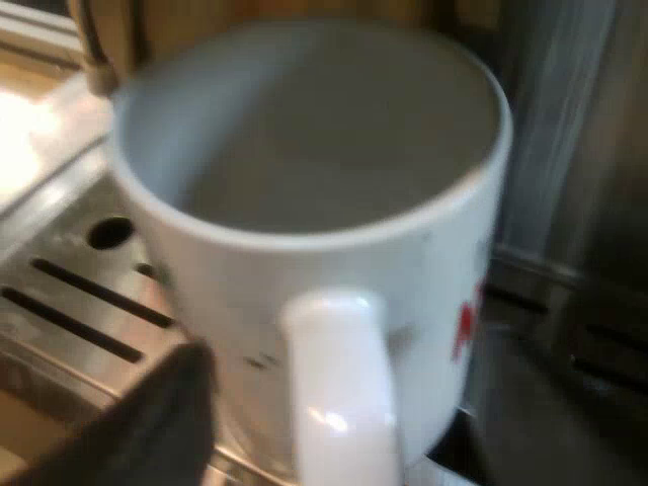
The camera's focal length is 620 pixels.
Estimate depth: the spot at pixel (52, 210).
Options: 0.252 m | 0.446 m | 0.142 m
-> 0.252 m
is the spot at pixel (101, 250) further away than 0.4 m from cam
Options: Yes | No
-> No
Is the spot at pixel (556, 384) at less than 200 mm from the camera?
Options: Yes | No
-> Yes
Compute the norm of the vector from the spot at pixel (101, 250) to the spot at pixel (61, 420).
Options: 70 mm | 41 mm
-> 70 mm
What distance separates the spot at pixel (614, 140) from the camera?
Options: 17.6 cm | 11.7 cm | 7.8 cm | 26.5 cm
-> 17.6 cm
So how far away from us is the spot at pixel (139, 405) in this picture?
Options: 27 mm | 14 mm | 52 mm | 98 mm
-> 98 mm
